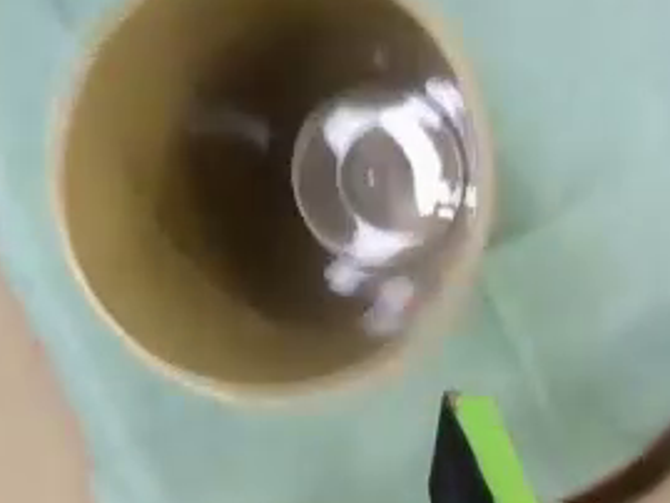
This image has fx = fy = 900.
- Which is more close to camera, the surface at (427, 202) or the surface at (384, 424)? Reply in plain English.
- the surface at (427, 202)
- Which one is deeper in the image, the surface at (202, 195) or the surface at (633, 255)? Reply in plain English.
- The surface at (633, 255) is deeper.
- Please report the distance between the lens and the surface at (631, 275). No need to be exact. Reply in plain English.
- About 12in from the camera.
